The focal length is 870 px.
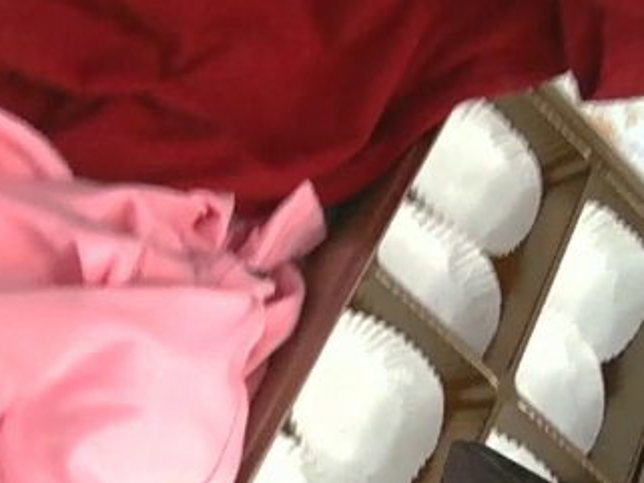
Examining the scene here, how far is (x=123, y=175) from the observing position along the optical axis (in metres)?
0.356

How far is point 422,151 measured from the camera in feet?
1.386

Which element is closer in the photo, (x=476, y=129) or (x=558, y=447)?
(x=558, y=447)

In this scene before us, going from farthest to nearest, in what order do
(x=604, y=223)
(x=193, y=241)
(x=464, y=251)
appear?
1. (x=604, y=223)
2. (x=464, y=251)
3. (x=193, y=241)

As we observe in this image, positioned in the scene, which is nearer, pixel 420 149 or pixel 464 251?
pixel 420 149

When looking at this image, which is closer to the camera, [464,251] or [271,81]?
[271,81]

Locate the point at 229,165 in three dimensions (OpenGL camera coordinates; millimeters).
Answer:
(-41, 33, -382)

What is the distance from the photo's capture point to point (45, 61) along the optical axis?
0.344 m

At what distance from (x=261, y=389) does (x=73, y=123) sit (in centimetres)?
13.4

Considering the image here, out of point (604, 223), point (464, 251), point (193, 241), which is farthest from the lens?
point (604, 223)

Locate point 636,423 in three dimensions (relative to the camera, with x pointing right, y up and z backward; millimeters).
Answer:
(166, -98, -474)

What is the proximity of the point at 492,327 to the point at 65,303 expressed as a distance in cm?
25.1

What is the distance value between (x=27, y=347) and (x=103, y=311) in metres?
0.027

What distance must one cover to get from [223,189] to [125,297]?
0.114 metres

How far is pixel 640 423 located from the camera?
0.473 m

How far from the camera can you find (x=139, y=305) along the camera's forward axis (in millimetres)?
279

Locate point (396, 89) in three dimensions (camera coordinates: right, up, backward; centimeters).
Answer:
(3.4, 7.2, -43.5)

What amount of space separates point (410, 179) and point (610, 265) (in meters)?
0.169

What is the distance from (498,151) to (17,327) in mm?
311

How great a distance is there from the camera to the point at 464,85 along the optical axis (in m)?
0.428

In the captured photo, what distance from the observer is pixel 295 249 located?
16.01 inches

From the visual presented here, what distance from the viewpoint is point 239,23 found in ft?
1.359

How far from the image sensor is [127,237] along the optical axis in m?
0.294
